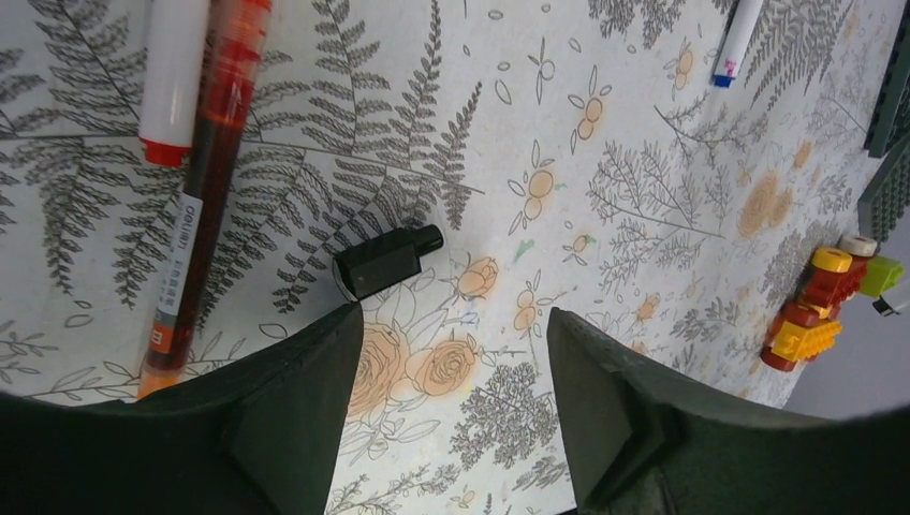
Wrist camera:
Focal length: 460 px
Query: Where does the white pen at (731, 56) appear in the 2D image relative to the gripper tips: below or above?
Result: In the 2D image, the white pen at (731, 56) is above the gripper tips.
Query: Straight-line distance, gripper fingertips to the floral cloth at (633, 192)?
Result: Measured at the fingertips, my distance to the floral cloth at (633, 192) is 12.2 cm.
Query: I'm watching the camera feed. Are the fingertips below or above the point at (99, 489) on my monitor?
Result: The fingertips appear above the point at (99, 489) in the image.
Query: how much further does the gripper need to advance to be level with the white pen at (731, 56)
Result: The forward offset of the white pen at (731, 56) from the gripper's fingertips along the tool axis is 12.8 cm.
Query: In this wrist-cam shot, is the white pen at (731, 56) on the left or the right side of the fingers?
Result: Horizontally, the white pen at (731, 56) is offset from the gripper to the right.
